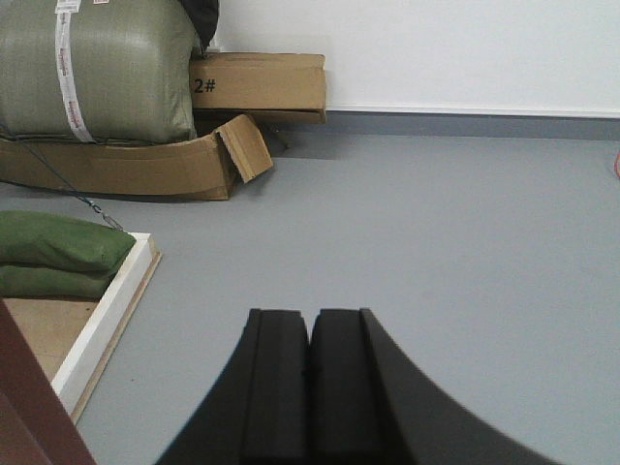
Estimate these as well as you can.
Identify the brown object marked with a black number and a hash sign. It is a cardboard box.
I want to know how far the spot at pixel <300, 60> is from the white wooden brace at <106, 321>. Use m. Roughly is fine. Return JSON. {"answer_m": 1.2}
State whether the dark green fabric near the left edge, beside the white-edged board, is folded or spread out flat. The dark green fabric is folded.
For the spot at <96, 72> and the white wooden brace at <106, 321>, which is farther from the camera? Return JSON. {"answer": "spot at <96, 72>"}
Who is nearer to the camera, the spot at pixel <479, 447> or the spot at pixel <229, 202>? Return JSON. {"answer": "spot at pixel <479, 447>"}
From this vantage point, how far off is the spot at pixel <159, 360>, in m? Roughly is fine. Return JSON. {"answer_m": 1.2}
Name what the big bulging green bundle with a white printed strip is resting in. An open cardboard box
